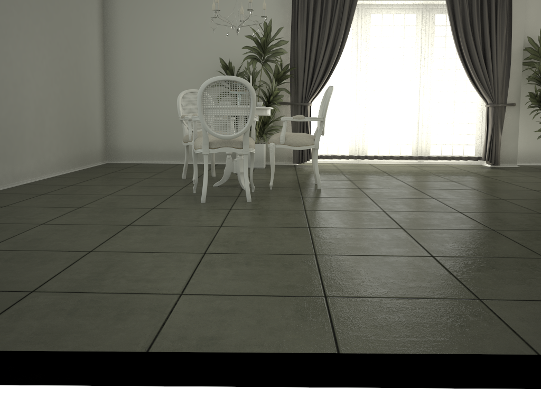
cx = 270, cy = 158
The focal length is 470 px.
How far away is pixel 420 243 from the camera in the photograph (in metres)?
2.69

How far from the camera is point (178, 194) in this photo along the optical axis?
14.3 feet

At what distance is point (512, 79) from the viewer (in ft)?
23.3

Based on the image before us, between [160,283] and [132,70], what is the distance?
5.80 meters

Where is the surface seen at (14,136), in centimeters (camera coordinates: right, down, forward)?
(-266, -24, 485)

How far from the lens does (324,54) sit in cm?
697

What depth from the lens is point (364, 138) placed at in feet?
23.4

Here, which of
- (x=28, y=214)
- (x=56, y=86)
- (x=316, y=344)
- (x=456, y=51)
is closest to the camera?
(x=316, y=344)

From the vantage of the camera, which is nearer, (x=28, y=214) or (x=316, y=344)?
(x=316, y=344)

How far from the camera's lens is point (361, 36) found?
7.02 metres

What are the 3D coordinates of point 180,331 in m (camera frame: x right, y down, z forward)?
(-0.30, 0.58, 1.57)

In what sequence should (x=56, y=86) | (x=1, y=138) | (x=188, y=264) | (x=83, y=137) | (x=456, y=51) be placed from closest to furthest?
1. (x=188, y=264)
2. (x=1, y=138)
3. (x=56, y=86)
4. (x=83, y=137)
5. (x=456, y=51)

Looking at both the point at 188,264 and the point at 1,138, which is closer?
the point at 188,264

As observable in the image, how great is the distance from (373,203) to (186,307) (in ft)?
8.22

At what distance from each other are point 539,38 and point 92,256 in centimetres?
729

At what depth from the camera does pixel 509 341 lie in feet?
4.96

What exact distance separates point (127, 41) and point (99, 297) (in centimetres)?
604

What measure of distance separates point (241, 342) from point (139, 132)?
623 centimetres

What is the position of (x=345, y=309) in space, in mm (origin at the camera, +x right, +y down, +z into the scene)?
(282, 568, 1758)

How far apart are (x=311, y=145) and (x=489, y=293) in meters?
2.90

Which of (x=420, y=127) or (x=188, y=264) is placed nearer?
(x=188, y=264)

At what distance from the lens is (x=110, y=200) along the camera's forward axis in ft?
13.2

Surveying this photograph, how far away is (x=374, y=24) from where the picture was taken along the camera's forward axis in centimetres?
701
